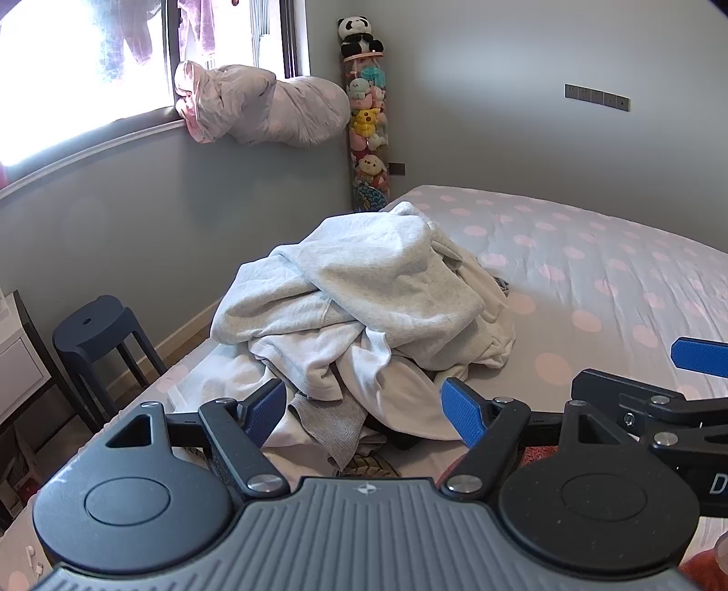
nearest to cam (the spot at x=488, y=333|the dark blue stool at x=100, y=331): the spot at x=488, y=333
true distance the bundled duvet at x=264, y=108 to the dark blue stool at x=100, y=331: 1.074 m
the bundled duvet at x=264, y=108 range from camera: 1.216 m
the bed sheet at x=591, y=272 depth: 0.739 m
line length the bed sheet at x=591, y=272 to the spot at x=123, y=227: 1.521 m
